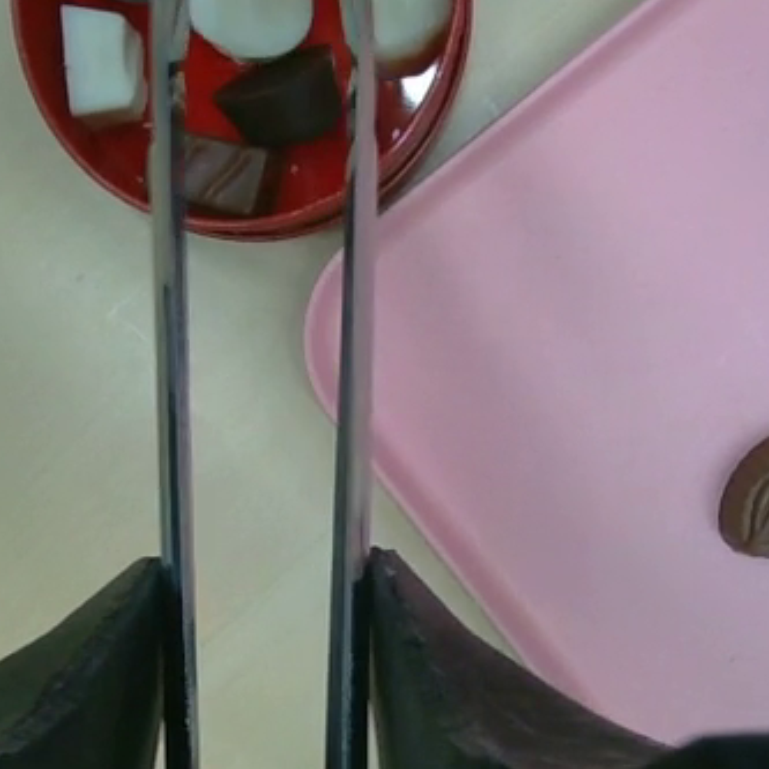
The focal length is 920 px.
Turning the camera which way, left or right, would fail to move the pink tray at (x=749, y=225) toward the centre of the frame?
left

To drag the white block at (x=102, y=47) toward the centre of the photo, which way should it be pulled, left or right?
right

